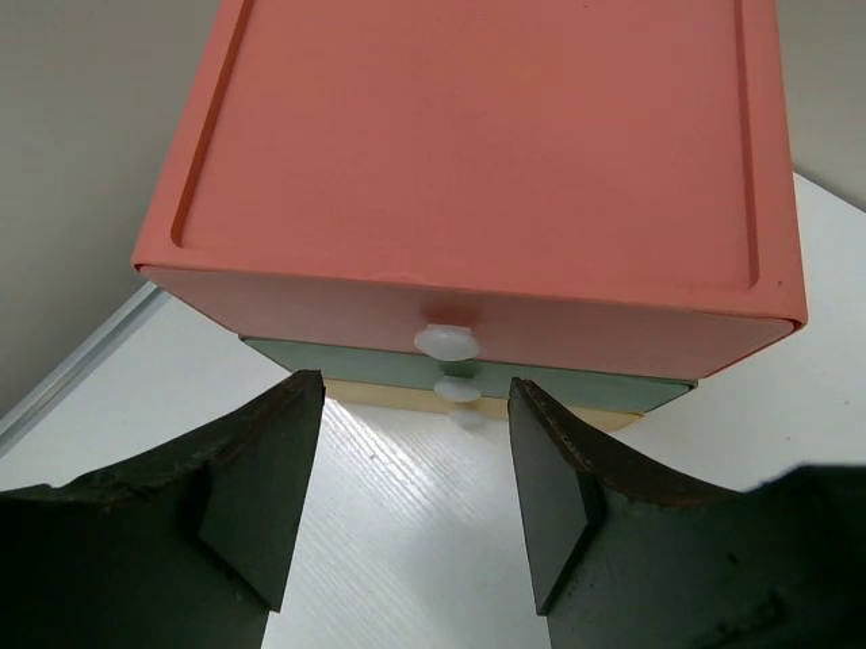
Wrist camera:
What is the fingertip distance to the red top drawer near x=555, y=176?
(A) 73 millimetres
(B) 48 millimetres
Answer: (A)
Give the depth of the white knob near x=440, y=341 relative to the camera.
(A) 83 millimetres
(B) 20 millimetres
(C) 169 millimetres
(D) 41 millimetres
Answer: (C)
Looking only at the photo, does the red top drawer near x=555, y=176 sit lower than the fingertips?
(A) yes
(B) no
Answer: (B)
